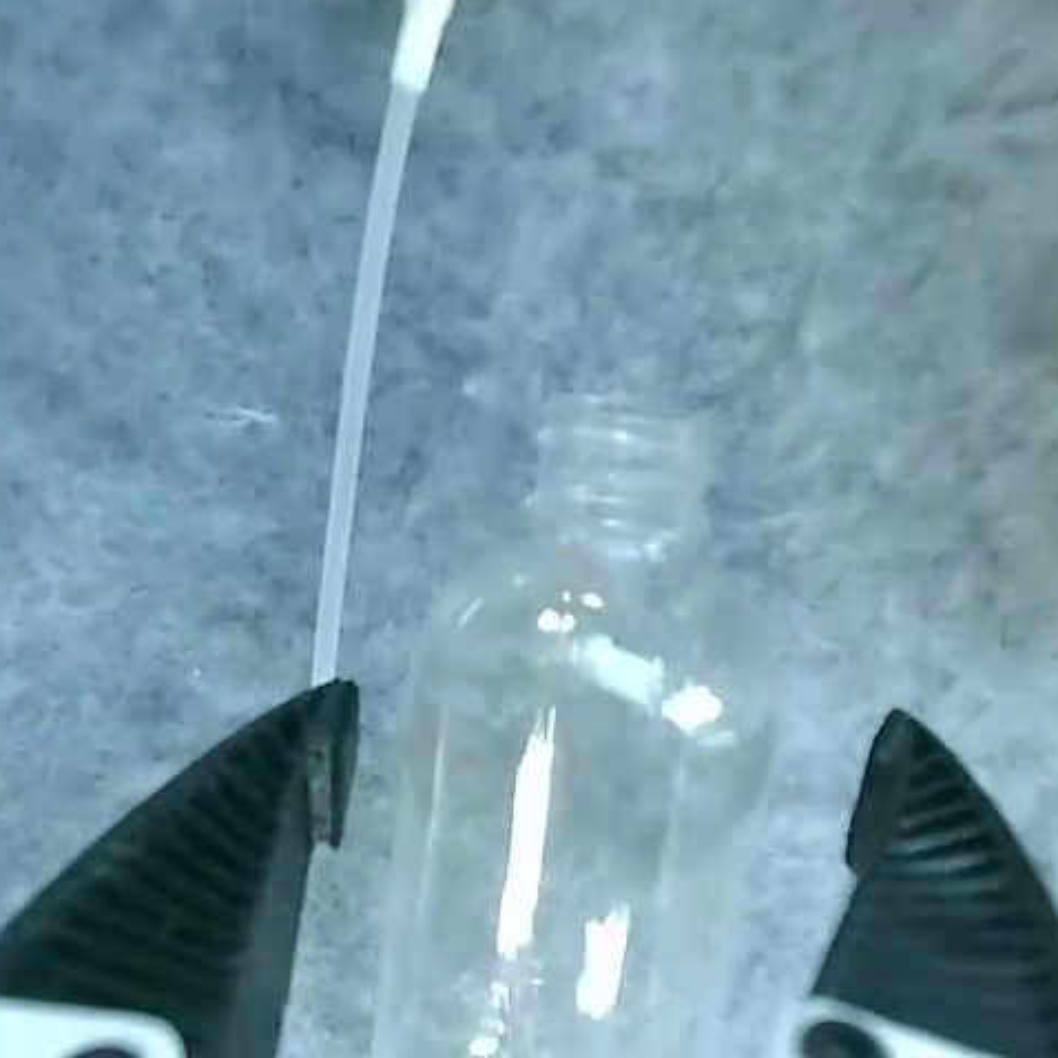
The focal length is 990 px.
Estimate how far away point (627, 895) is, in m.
0.15
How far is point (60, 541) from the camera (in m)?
0.13
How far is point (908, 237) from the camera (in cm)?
12.5
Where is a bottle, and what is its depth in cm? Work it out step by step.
Position in the image: (587, 731)
Endpoints: (403, 719), (771, 751)
Span in pixels = √((771 − 403)² + (751 − 719)²) = 369 px
Actual span ≈ 5.4 cm
Distance = focal length × actual span / span in pixels = 990 × 5.4 / 369 = 14.5 cm
